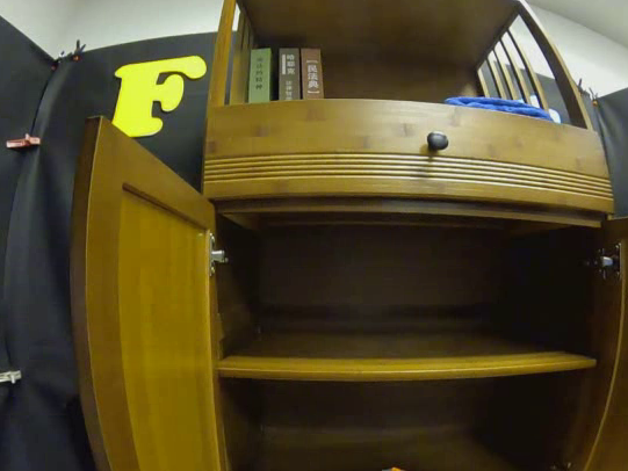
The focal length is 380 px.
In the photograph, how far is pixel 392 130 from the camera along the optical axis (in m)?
0.46

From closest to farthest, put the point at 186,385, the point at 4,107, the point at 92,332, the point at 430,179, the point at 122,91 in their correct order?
1. the point at 92,332
2. the point at 186,385
3. the point at 430,179
4. the point at 4,107
5. the point at 122,91

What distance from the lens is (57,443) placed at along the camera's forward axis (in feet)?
2.35

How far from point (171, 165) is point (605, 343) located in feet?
3.32

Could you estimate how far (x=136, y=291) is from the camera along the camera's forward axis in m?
0.22

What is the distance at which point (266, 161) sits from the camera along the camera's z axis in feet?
1.48

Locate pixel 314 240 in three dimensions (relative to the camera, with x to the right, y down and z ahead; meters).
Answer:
(0.000, 0.013, 0.826)

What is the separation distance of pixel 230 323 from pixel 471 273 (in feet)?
1.86

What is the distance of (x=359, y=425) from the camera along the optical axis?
749 mm

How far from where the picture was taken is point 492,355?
478 mm

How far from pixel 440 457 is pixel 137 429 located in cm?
67.6

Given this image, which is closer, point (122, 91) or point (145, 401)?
point (145, 401)

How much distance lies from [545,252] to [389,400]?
19.87 inches

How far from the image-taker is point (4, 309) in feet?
2.35

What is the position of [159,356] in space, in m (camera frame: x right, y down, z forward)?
(-0.117, 0.101, 0.249)

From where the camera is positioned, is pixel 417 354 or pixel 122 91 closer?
pixel 417 354

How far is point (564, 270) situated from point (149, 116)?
41.95 inches

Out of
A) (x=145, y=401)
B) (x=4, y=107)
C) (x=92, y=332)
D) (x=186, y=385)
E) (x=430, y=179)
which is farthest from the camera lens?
(x=4, y=107)

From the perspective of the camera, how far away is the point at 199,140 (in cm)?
93.7

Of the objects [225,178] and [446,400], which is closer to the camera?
[225,178]

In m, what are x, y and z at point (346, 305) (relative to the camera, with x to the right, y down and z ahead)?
(0.072, 0.172, 0.795)

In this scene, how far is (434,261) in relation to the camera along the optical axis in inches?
31.88

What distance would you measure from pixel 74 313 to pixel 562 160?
22.25 inches
